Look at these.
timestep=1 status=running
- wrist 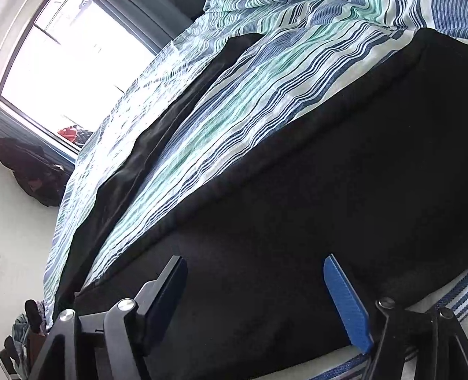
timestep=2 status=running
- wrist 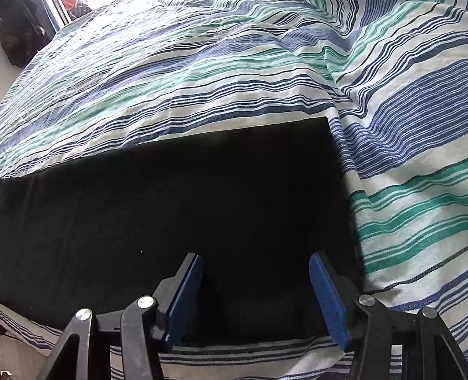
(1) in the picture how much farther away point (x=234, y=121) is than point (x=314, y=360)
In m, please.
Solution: 0.081
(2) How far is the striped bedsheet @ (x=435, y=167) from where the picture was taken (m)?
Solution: 0.099
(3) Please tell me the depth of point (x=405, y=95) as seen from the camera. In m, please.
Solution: 0.118
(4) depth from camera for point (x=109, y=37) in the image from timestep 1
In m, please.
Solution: 1.828
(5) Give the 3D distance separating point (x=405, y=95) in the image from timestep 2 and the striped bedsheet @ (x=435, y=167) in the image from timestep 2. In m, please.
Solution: 0.058
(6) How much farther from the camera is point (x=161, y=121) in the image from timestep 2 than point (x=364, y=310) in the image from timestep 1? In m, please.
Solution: 0.136
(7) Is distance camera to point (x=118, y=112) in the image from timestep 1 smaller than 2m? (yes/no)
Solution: yes
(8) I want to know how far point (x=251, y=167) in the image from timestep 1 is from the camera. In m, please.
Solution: 0.154
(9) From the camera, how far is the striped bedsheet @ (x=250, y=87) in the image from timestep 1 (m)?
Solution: 0.243
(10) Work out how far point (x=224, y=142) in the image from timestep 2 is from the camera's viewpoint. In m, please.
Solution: 0.157
